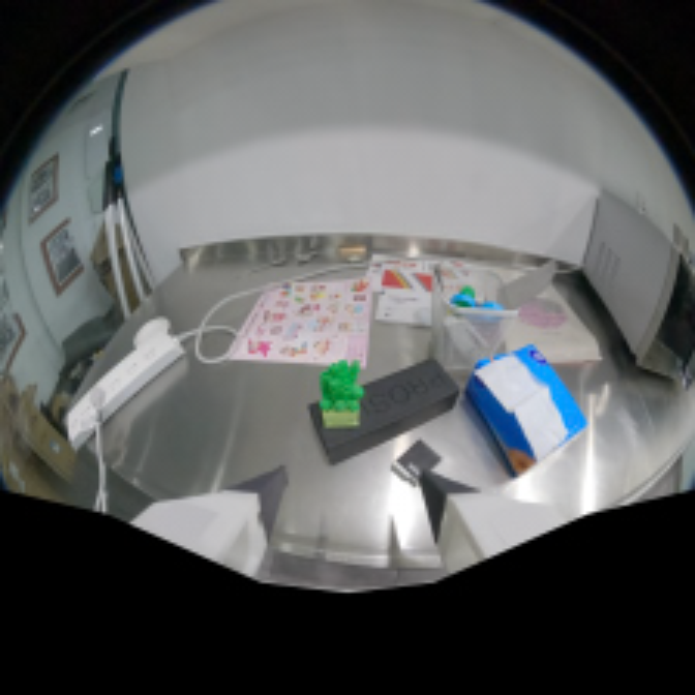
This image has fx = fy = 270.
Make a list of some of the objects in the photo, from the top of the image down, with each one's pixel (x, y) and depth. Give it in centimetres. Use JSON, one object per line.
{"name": "pink sticker sheet", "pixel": [321, 324], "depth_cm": 42.3}
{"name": "clear plastic container", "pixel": [460, 336], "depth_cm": 29.4}
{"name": "white power strip", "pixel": [159, 352], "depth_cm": 36.2}
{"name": "green toy plant", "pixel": [342, 398], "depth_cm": 23.1}
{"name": "black rectangular box", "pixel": [392, 404], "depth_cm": 27.1}
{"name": "blue and white package", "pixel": [535, 417], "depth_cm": 21.5}
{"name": "small black square object", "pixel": [420, 457], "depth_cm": 25.0}

